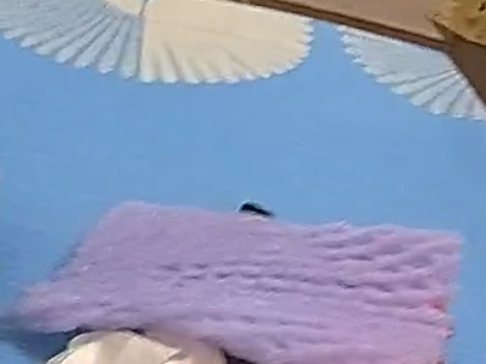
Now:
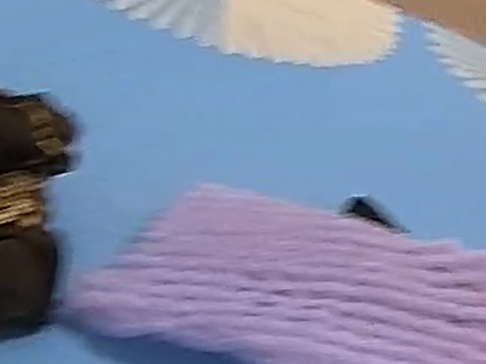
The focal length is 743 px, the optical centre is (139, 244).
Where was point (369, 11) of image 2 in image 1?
[284, 24]
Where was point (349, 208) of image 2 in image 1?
[246, 209]
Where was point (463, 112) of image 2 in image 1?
[375, 107]
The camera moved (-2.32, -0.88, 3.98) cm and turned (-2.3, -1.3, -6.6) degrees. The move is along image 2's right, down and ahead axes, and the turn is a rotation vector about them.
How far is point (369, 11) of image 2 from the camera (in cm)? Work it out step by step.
In image 1: (284, 24)
Lens distortion: too large to triangulate
Depth ≈ 51.3 cm
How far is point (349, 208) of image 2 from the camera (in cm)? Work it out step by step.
In image 1: (246, 209)
Lens distortion: too large to triangulate
Depth ≈ 26.9 cm
